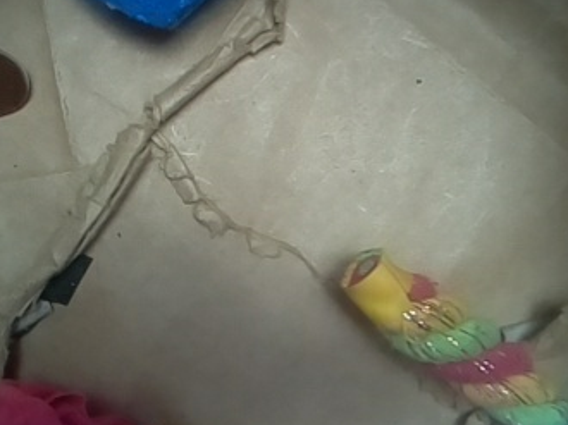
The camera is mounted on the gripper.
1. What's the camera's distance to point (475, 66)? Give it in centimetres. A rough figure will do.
The camera is 14 centimetres from point (475, 66).
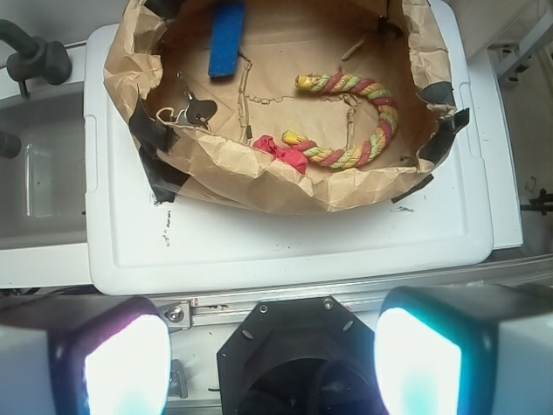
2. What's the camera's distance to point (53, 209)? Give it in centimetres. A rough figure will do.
The camera is 29 centimetres from point (53, 209).
